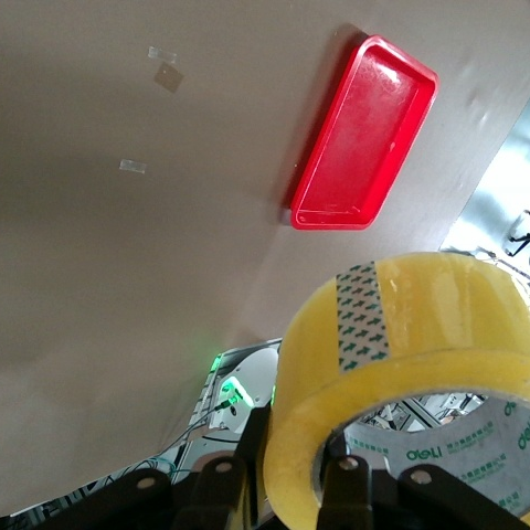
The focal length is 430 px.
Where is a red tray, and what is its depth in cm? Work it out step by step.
Position in the image: (385, 93)
Opposite edges: (318, 229), (404, 53)
Span in the image = sqrt((404 - 318)^2 + (229 - 53)^2) = 196 px
Physical span: about 34.7 cm
Depth = focal length * physical span / span in the image = 430 * 34.7 / 196 = 76.1 cm
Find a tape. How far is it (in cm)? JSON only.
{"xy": [445, 325], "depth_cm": 11.6}
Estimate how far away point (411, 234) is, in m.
1.247
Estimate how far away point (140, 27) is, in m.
0.443
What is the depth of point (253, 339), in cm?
95.1
